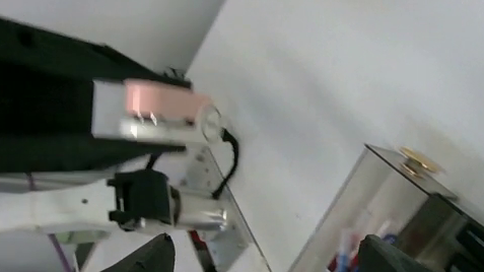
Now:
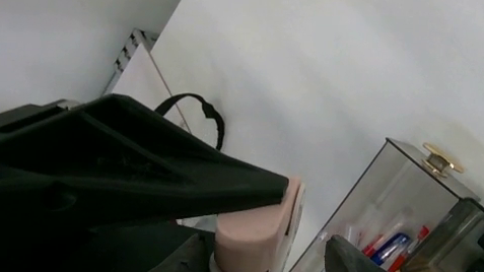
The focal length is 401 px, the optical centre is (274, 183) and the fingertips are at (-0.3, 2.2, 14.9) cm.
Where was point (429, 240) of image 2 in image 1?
[413, 238]
